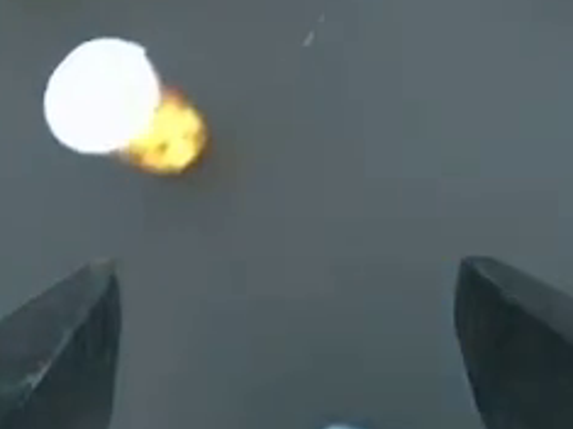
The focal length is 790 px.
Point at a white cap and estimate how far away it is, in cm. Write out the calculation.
Pixel: (101, 91)
Opposite edges: (47, 123), (152, 71)
Size in the image = √((152 − 47)² + (123 − 71)²) = 117 px
Actual size ≈ 2.9 cm
Depth = focal length × actual size / size in the image = 790 × 2.9 / 117 = 19.6 cm
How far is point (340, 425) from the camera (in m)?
0.225
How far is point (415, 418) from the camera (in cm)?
22.0
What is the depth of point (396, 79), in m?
0.237
